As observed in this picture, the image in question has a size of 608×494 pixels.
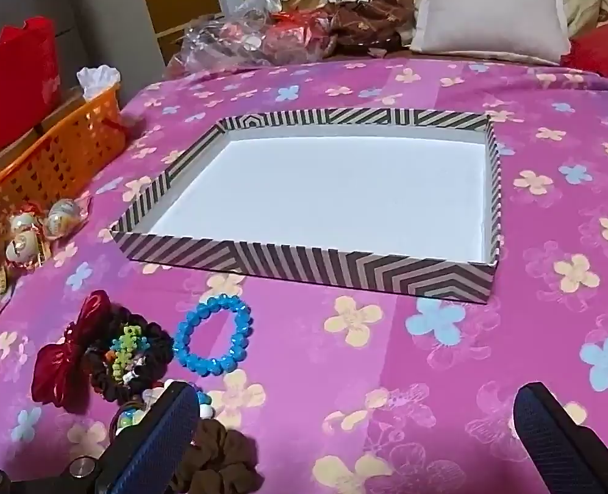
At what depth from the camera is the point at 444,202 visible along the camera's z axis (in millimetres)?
302

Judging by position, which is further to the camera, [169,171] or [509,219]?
[169,171]

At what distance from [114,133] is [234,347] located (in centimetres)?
51.5

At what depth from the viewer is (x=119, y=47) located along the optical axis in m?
1.356

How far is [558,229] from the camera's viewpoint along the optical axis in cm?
25.3

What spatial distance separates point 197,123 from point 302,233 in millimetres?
390

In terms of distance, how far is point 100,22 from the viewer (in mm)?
1282

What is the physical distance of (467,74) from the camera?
0.535 metres

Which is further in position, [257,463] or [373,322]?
[373,322]

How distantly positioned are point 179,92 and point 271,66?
0.237 metres

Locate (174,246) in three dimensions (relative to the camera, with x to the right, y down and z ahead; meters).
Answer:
(-0.106, -0.002, 0.294)

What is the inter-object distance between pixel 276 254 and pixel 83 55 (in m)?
1.435

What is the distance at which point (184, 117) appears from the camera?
0.639m

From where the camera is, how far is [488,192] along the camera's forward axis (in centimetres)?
29.1

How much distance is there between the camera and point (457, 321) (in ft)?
0.711

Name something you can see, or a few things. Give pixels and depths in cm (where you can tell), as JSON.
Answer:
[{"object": "red bow", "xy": [64, 365], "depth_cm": 23.1}, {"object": "brown scrunchie", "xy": [220, 469], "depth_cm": 16.5}, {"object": "blue bead bracelet", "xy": [214, 335]}]

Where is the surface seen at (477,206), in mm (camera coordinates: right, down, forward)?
(144, -36, 290)

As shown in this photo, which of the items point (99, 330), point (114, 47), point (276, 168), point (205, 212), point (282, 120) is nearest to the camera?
point (99, 330)
